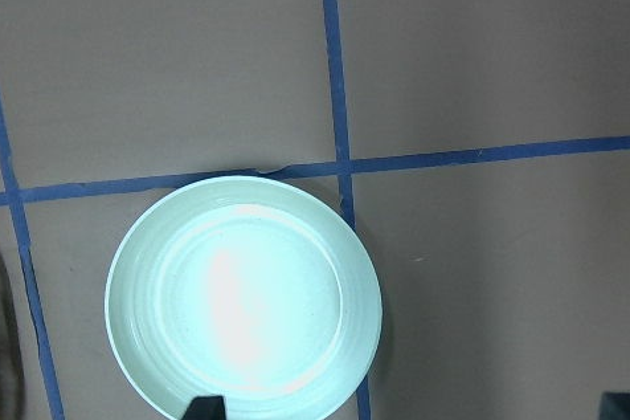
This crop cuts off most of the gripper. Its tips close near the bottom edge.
The left-right offset of the plate at column 242, row 288 with respect to the end effector is 11 centimeters to the left.
Ignoring sideways offset, the plate at column 242, row 288 is ahead of the fingertips along the tool axis by 30 centimeters.
